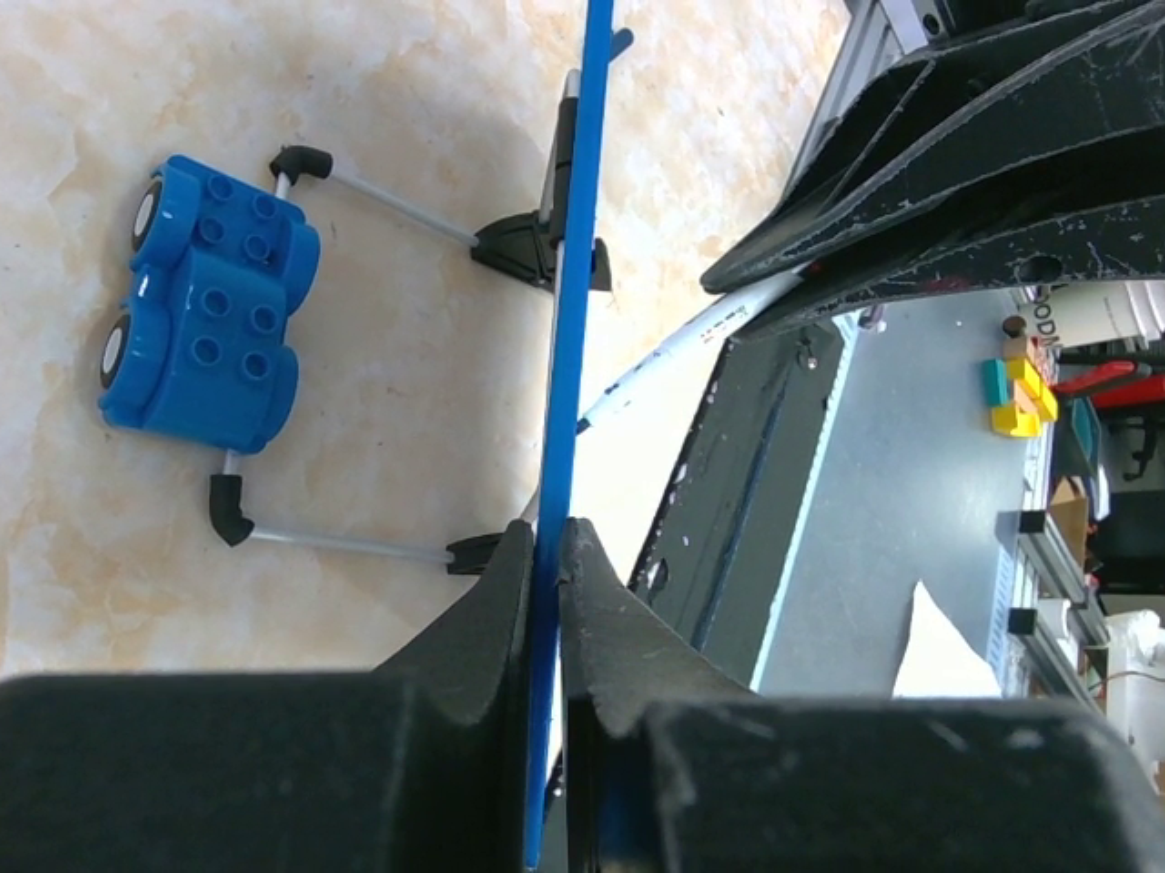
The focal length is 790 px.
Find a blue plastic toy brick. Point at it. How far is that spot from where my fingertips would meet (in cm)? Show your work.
Where the fingertips would meet: pixel (549, 539), depth ≈ 14.9 cm
Blue plastic toy brick: pixel (201, 373), depth ≈ 23.9 cm
Forward = object depth − fingertip depth = 23.9 − 14.9 = 9.0 cm
Right of the fingertips ≈ -10.7 cm
Down from the fingertips ≈ -3.9 cm
Straight-line distance = √(forward² + right² + down²) = √(9.0² + (-10.7)² + (-3.9)²) = 14.5 cm
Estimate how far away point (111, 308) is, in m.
0.26
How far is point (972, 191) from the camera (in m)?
0.19
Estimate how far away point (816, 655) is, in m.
0.54
